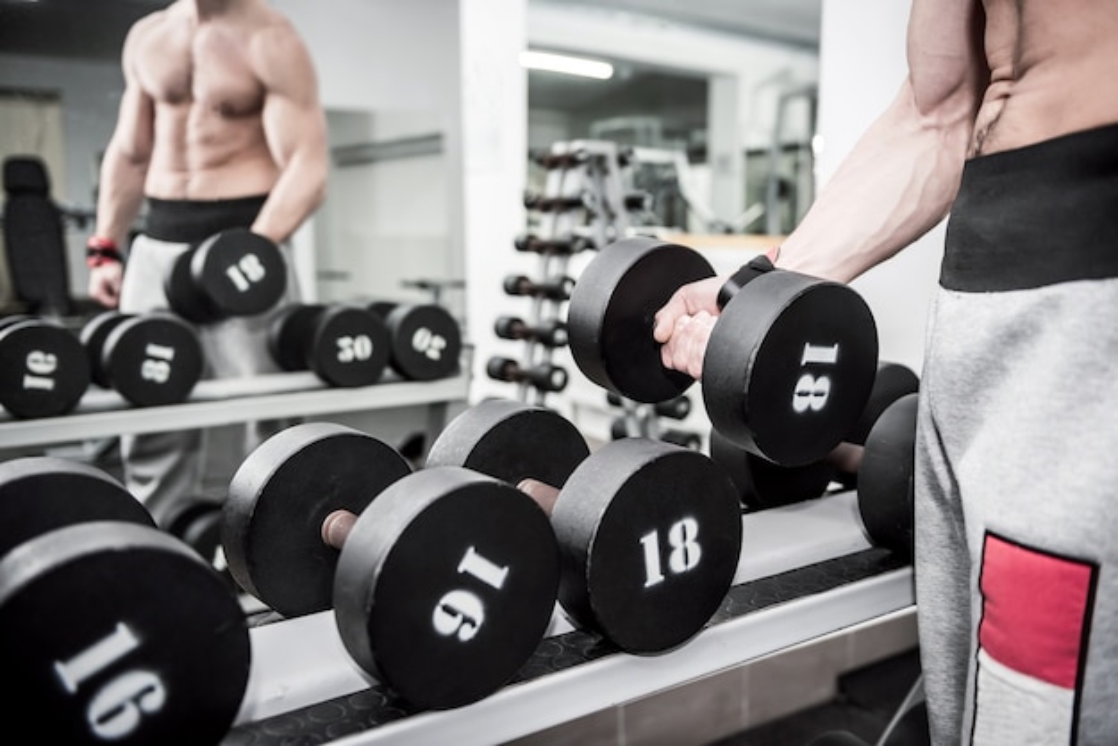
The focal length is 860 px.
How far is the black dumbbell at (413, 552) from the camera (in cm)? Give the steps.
Endpoints: (255, 450), (535, 649)
Real size ~ 27.4 cm
Size in pixels = sqrt((535 - 255)**2 + (649 - 450)**2) = 344 px
Distance from the camera = focal length * real size / size in pixels = 860 * 27.4 / 344 = 68.5 cm
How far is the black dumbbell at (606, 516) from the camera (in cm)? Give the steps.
Endpoints: (483, 401), (699, 632)
Real size ~ 28.7 cm
Size in pixels = sqrt((699 - 483)**2 + (632 - 401)**2) = 316 px
Distance from the camera = focal length * real size / size in pixels = 860 * 28.7 / 316 = 78.1 cm
